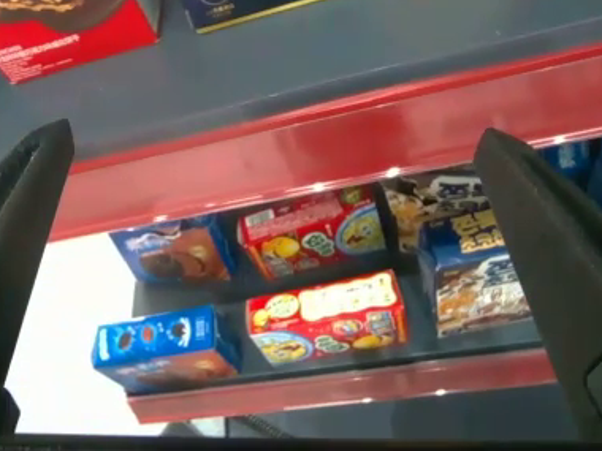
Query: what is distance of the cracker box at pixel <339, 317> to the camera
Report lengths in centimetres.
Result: ~48 cm
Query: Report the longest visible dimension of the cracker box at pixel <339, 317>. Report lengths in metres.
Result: ~0.14 m
